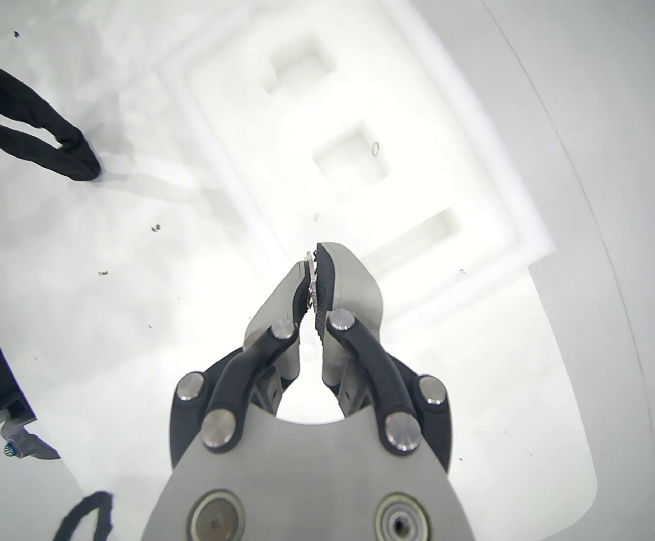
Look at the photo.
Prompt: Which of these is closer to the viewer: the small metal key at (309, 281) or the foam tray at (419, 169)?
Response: The small metal key

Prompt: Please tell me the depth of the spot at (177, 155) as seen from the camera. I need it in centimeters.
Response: 23.8 centimetres

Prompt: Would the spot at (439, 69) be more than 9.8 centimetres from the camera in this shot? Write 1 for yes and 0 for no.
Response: 1

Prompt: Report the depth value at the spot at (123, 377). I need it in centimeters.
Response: 26.4 centimetres

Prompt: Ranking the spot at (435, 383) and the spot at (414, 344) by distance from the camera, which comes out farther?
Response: The spot at (414, 344)

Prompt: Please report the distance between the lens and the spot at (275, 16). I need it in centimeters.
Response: 19.0 centimetres

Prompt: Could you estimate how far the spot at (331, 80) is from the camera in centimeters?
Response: 19.4 centimetres

